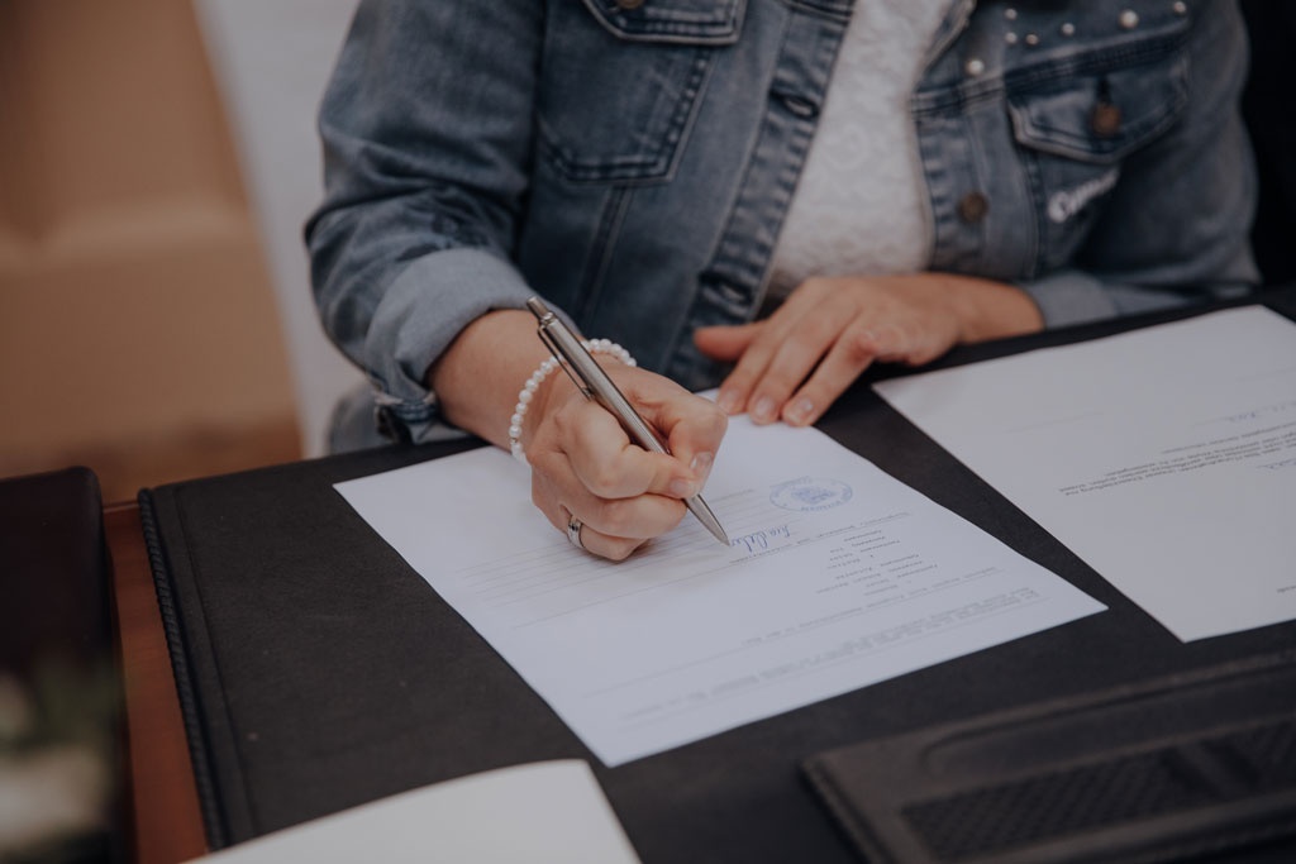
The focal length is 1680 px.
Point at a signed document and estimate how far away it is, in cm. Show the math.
Location: (705, 598)
Edge pixels: (347, 500), (1099, 604)
Size in pixels = √((1099 − 347)² + (604 − 500)²) = 759 px
Actual size ≈ 31.9 cm
Depth = focal length × actual size / size in pixels = 1680 × 31.9 / 759 = 70.6 cm
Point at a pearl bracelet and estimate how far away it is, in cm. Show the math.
Location: (544, 375)
Edge pixels: (508, 428), (610, 339)
Size in pixels = √((610 − 508)² + (428 − 339)²) = 135 px
Actual size ≈ 6.5 cm
Depth = focal length × actual size / size in pixels = 1680 × 6.5 / 135 = 80.9 cm
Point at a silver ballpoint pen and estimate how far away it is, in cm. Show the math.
Location: (609, 397)
Edge pixels: (529, 300), (729, 543)
Size in pixels = √((729 − 529)² + (543 − 300)²) = 315 px
Actual size ≈ 13.7 cm
Depth = focal length × actual size / size in pixels = 1680 × 13.7 / 315 = 73.1 cm
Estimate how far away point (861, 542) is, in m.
0.74
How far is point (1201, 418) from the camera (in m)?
0.82
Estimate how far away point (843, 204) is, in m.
0.99
